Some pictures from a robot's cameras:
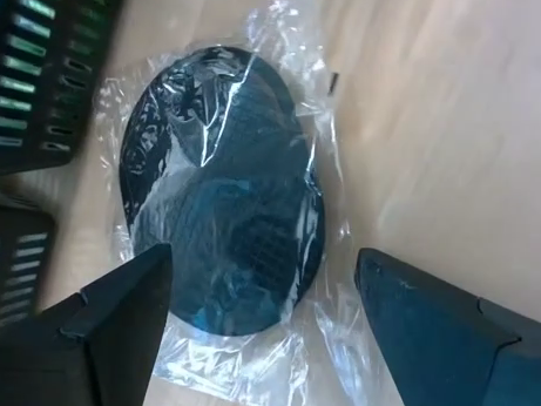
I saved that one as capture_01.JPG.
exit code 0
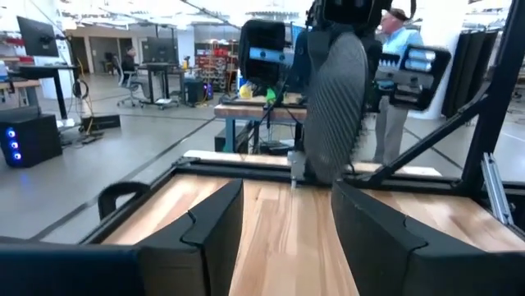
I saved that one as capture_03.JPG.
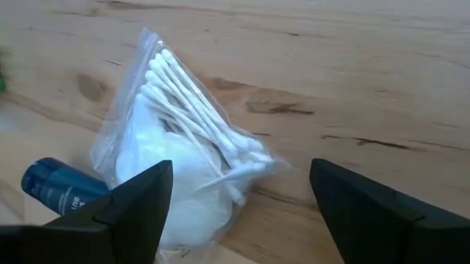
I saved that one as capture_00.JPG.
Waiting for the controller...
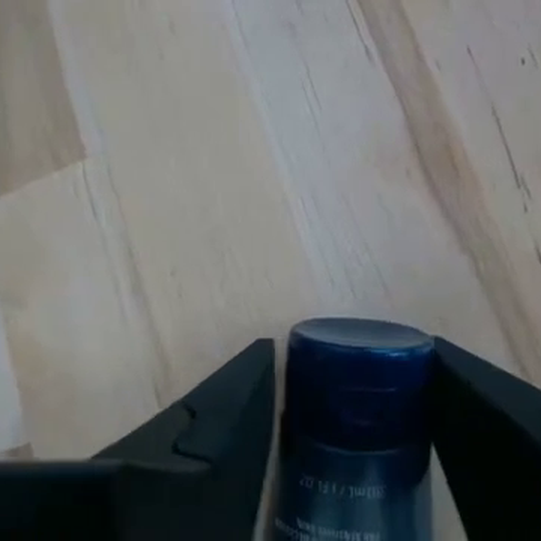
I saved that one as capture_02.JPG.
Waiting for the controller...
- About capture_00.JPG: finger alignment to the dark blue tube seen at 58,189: left: 4.5 inches; down: 1.6 inches
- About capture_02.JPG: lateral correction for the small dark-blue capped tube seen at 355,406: left: 0.1 inches
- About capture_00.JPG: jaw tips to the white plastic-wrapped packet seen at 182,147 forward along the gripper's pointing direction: 0.7 inches
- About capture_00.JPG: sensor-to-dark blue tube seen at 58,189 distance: 6.4 inches
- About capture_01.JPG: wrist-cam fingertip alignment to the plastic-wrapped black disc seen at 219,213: left: 0.5 inches; up: 0.6 inches
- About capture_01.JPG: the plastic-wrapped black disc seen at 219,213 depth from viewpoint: 4.4 inches
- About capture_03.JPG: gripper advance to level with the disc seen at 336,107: 1.2 inches
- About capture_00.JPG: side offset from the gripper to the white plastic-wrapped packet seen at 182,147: left: 1.2 inches
